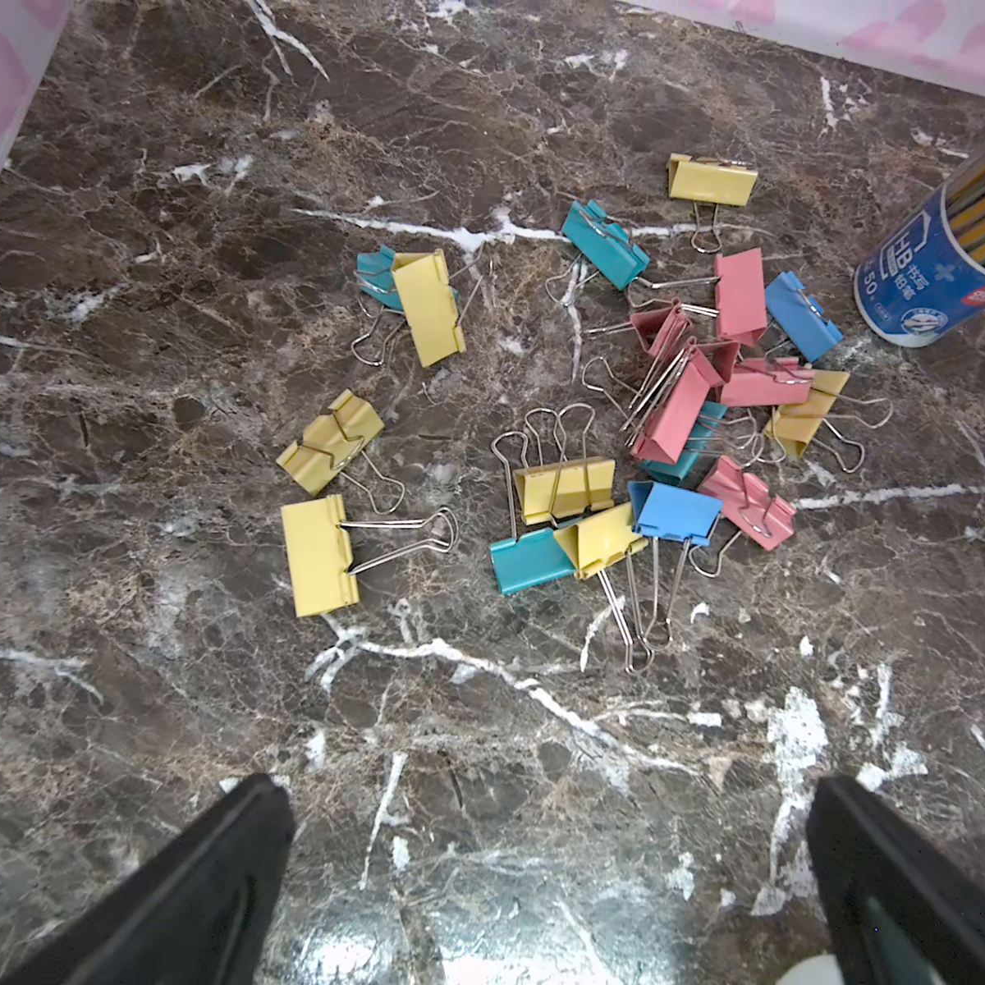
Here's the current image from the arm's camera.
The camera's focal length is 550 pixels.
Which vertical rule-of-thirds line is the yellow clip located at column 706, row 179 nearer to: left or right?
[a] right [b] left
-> a
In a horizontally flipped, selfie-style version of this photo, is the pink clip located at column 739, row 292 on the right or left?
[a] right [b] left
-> b
